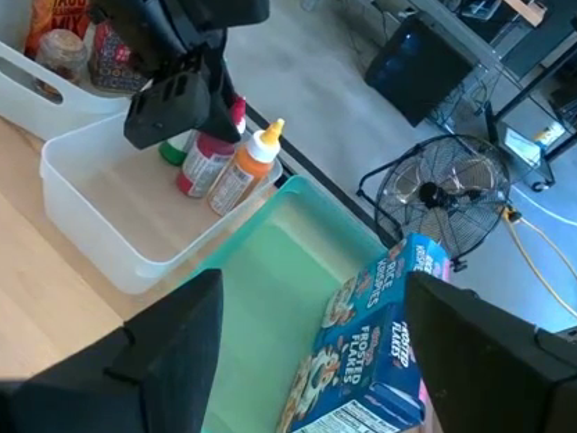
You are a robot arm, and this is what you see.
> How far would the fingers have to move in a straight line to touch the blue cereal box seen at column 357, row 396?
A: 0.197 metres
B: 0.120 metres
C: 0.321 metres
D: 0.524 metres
A
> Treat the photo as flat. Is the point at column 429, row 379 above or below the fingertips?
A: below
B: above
A
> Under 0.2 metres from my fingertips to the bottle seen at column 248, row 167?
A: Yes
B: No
B
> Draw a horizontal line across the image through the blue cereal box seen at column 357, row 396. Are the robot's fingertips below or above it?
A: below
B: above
B
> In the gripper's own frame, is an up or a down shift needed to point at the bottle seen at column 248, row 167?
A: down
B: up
A
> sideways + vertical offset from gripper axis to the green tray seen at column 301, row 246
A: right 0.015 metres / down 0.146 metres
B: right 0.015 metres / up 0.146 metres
A
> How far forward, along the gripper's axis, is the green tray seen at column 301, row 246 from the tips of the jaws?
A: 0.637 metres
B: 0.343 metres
B
